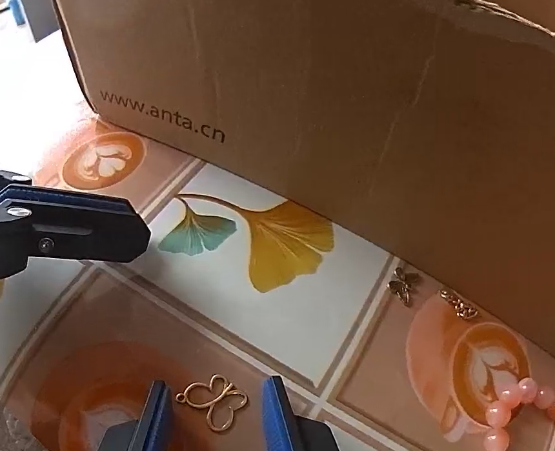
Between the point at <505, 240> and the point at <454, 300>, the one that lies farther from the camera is the point at <454, 300>.
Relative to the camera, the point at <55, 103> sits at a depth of 8.4 inches.
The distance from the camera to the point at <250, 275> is 5.9 inches.
